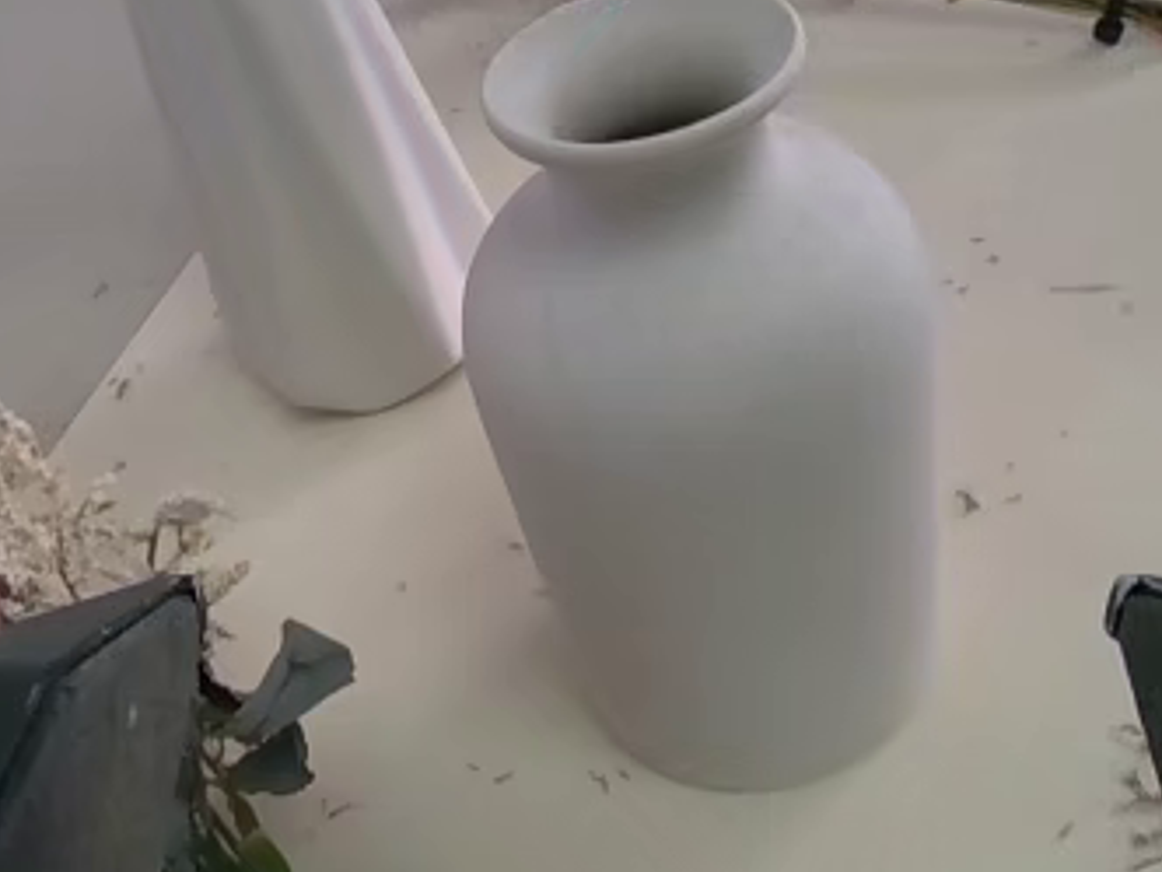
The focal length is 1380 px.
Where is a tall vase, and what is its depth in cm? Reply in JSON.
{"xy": [701, 292], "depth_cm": 19.7}
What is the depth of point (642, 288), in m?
0.20
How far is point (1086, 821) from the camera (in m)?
0.25
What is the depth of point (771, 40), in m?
0.20
